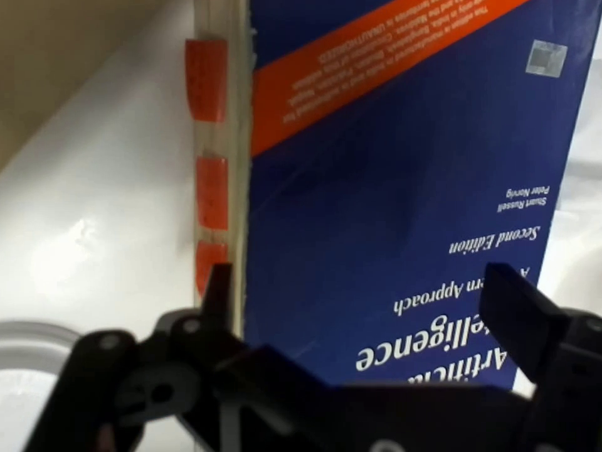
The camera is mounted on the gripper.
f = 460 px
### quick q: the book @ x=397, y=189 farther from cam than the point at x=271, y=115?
yep

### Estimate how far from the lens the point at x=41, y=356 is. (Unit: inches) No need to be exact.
Maybe 6 inches.

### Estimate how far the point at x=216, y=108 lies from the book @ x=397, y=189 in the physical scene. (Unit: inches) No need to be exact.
That's roughly 3 inches.

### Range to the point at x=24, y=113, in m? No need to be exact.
Around 0.10 meters.

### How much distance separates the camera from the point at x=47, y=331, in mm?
It's about 165 millimeters away.

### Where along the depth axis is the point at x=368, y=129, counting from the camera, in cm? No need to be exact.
It's roughly 17 centimeters from the lens.

